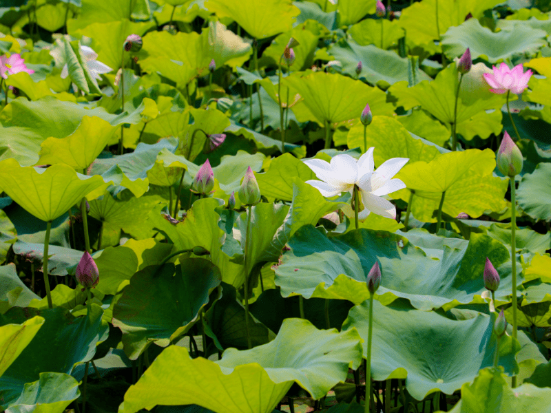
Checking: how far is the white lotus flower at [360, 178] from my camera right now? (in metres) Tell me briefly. It's about 2.25 meters away.
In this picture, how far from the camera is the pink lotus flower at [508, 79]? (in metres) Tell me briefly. The camera is 3.05 meters from the pink lotus flower at [508, 79].
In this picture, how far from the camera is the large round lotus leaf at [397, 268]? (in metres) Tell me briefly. Maybe 2.35 meters.
